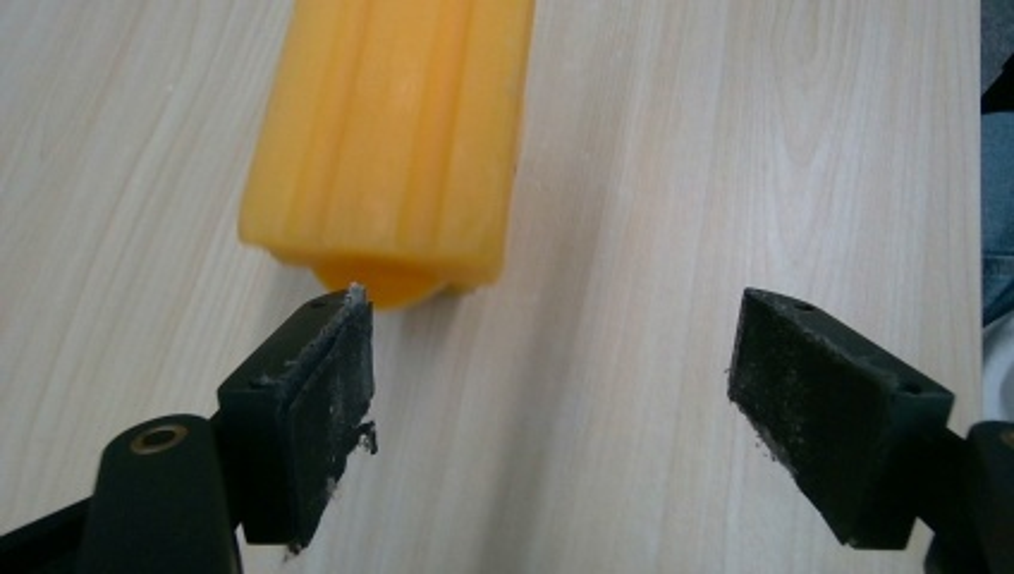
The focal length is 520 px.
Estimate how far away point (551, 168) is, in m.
0.229
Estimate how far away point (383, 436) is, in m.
0.205
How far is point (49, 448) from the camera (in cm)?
21.7
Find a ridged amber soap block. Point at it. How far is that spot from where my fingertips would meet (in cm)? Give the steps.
Where the fingertips would meet: pixel (551, 321), depth ≈ 11.4 cm
Ridged amber soap block: pixel (379, 194), depth ≈ 13.7 cm
Forward = object depth - fingertip depth = 13.7 - 11.4 = 2.3 cm
Right of the fingertips ≈ -4.3 cm
Down from the fingertips ≈ -3.2 cm
Straight-line distance = √(forward² + right² + down²) = √(2.3² + (-4.3)² + (-3.2)²) = 5.8 cm
